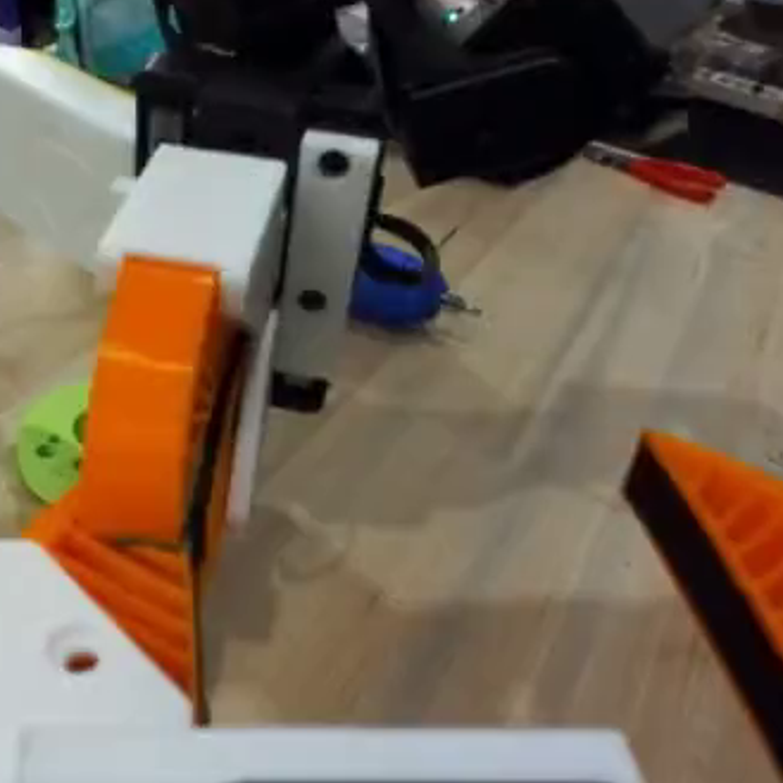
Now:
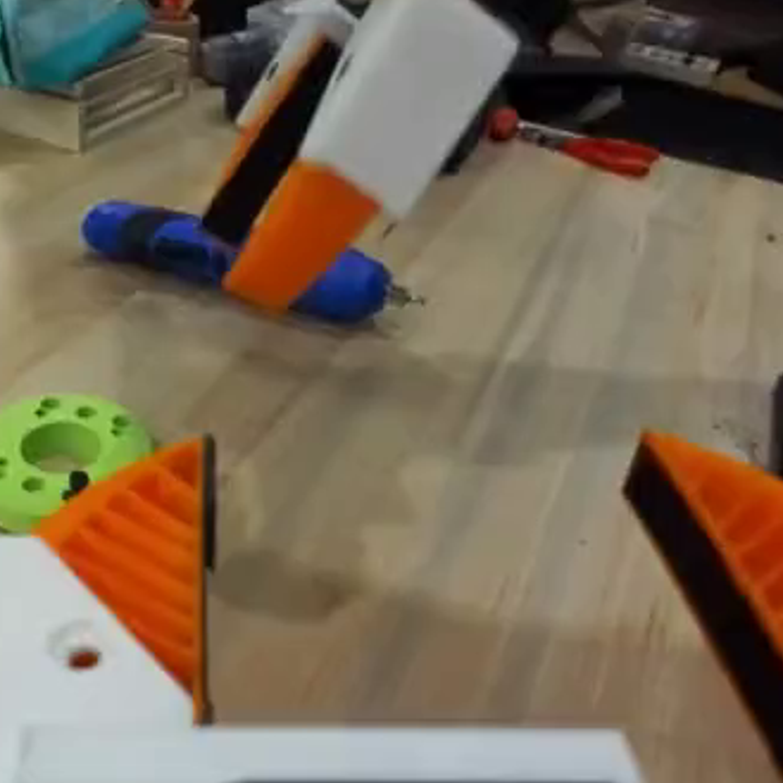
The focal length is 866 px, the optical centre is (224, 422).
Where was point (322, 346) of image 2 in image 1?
[375, 350]
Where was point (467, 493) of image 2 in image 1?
[513, 506]
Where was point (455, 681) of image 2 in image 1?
[493, 691]
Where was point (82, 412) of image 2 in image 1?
hidden
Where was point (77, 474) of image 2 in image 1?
hidden
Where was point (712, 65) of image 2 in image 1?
[782, 95]
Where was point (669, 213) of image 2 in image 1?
[733, 241]
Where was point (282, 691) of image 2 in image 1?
[318, 685]
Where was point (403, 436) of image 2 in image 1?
[451, 444]
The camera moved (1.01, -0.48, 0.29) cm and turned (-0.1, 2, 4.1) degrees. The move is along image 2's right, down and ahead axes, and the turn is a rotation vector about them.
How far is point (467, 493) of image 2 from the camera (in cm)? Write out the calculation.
Same point in image 1: (513, 506)
Lens distortion: small
Corrected for the turn = (513, 506) rotated by (0.1, -2, -4.1) degrees = (485, 484)
Disparity in x = 485 - 467 = 18 px
Pixels from centre = 485 - 224 = 261 px
Depth = (focal length × move right - pixels from centre × move ahead) / disparity = (866 × 1.01 - 261 × 0.29) / 18 = (874.66 - 75.69) / 18 = 798.97 / 18 = 44.4 cm
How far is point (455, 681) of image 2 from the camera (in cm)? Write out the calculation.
Same point in image 1: (493, 691)
Lens distortion: small
Corrected for the turn = (493, 691) rotated by (0.1, -2, -4.1) degrees = (478, 668)
Disparity in x = 478 - 455 = 23 px
Pixels from centre = 478 - 224 = 254 px
Depth = (focal length × move right - pixels from centre × move ahead) / disparity = (866 × 1.01 - 254 × 0.29) / 23 = (874.66 - 73.66) / 23 = 801 / 23 = 34.8 cm
